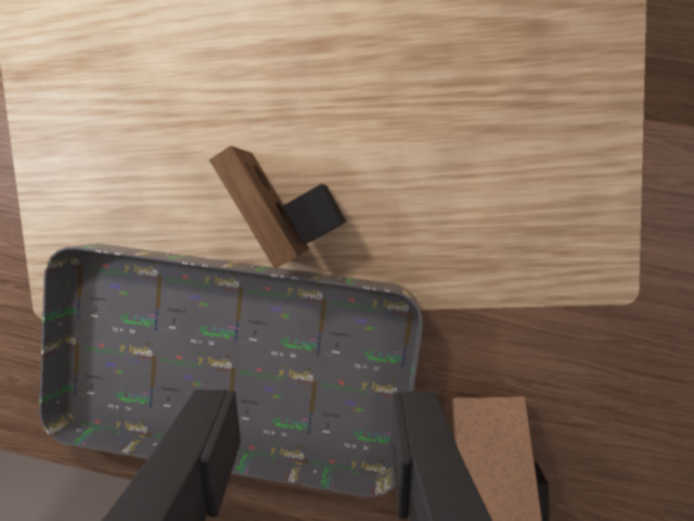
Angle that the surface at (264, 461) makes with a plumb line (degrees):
2
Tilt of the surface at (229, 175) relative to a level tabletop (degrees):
0
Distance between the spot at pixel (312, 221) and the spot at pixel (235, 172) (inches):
3
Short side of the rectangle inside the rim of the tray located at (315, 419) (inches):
9
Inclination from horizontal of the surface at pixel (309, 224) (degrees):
0
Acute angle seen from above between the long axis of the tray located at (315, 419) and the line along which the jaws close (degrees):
7
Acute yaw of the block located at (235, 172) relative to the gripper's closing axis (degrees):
59
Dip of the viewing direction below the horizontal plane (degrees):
81
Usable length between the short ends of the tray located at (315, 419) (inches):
16
